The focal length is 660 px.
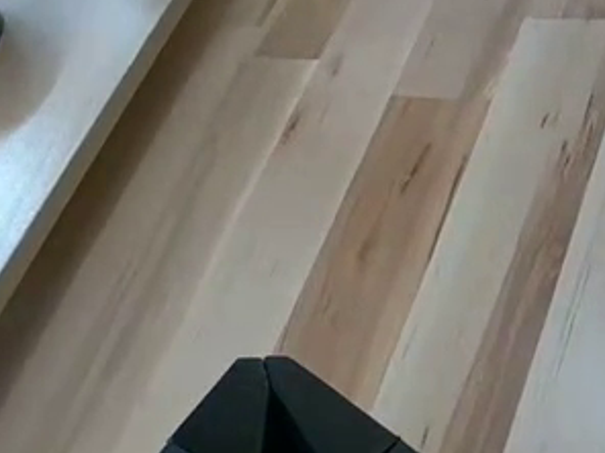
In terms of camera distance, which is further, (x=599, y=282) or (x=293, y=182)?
(x=293, y=182)

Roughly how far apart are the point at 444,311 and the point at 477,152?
72 millimetres

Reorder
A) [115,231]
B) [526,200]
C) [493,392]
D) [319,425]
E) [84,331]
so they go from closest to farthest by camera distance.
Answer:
[319,425], [493,392], [526,200], [84,331], [115,231]

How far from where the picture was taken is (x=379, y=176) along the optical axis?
287 millimetres

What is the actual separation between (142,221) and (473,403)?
0.563 feet

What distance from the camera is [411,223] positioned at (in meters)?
0.270

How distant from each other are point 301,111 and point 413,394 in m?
0.150

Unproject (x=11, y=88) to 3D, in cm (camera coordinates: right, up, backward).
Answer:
(-15.1, 7.2, -33.1)

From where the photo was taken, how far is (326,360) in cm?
24.7

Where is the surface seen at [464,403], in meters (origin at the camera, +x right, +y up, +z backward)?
(0.053, -0.059, -0.225)

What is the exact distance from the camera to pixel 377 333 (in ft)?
0.812

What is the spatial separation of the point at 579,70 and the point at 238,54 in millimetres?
164

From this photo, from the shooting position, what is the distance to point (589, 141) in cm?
26.8

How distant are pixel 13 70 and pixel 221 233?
152mm

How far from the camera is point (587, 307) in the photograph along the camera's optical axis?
0.232m

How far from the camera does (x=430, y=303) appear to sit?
0.249 m

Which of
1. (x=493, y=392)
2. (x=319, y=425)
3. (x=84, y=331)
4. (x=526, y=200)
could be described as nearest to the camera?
(x=319, y=425)

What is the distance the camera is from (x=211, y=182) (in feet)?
1.029

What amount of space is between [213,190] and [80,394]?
11.1 cm

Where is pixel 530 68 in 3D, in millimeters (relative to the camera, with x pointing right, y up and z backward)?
(93, 65, -295)

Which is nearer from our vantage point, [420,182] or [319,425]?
[319,425]

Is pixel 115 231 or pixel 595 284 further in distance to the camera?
pixel 115 231

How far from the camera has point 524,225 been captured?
0.256 m
